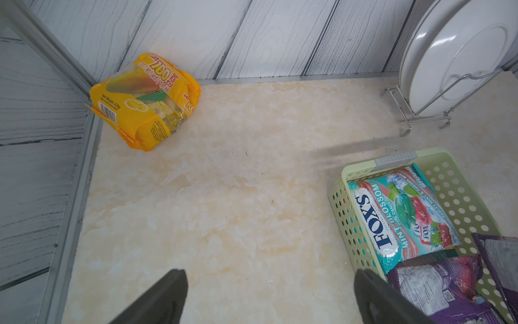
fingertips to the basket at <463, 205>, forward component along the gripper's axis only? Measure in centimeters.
18.0 cm
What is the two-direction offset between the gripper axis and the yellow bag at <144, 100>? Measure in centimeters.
22.0 cm to the left and 4.7 cm up
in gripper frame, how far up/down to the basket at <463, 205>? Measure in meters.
0.092 m down
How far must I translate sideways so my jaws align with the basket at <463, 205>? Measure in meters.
0.326 m to the right
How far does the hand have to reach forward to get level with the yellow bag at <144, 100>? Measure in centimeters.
28.8 cm
